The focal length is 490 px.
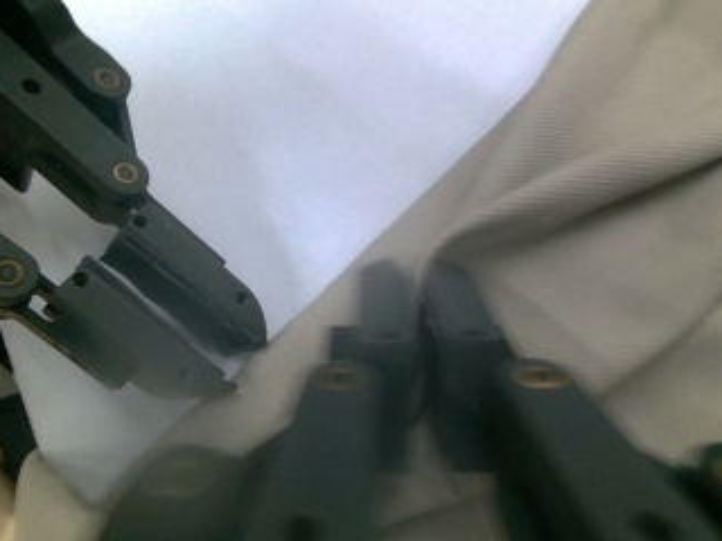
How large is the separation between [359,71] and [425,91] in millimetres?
23

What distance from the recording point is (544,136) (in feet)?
0.387

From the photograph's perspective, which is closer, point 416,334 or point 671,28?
point 416,334

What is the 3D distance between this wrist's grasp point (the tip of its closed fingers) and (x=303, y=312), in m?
0.023

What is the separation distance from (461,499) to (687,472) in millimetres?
40

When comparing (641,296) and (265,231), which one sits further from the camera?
(265,231)

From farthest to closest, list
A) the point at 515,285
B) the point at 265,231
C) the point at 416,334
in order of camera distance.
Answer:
the point at 265,231, the point at 515,285, the point at 416,334

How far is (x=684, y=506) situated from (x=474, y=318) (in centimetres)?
3.9

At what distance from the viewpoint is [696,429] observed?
91mm

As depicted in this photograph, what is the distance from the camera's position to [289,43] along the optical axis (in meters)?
0.165

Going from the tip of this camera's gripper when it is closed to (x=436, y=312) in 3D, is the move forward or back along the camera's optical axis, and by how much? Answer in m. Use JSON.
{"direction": "back", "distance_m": 0.030}

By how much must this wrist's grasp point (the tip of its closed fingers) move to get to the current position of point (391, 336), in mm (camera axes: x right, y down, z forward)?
(-5, 2, -35)

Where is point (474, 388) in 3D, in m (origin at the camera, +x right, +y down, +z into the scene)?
(0.017, 0.018, 0.075)

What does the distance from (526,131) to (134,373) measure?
0.104 m

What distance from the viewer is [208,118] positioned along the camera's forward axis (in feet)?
0.528

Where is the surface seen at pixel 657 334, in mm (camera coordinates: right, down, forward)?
(56, 12, 92)

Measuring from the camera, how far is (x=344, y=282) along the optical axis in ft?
0.377

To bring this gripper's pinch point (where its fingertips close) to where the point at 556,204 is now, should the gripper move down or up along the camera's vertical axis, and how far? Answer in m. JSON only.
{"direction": "up", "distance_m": 0.022}

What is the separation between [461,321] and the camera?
7.9 cm

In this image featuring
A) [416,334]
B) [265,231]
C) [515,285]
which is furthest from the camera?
[265,231]

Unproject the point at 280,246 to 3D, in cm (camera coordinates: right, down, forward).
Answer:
(-2.1, -0.6, 13.2)

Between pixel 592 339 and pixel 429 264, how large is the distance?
34 millimetres

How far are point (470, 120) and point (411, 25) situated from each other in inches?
2.05

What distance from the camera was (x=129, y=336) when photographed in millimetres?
98

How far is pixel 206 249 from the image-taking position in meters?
0.122

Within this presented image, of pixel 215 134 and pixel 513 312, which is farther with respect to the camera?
pixel 215 134

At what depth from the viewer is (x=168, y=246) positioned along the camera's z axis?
11.7 cm
